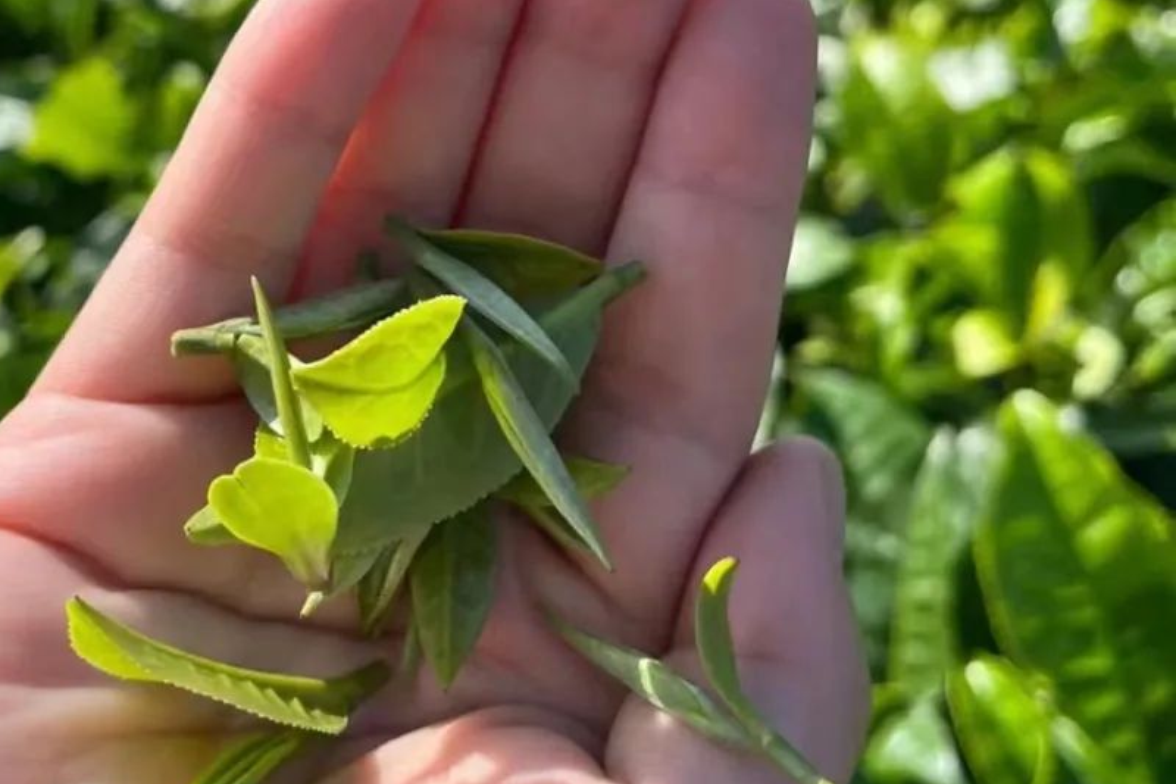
What depth would a depth sensor at the camera report for the leaf at column 219, row 674?
a: 0.661 meters
b: 0.314 meters
c: 0.071 meters
d: 0.149 meters

b

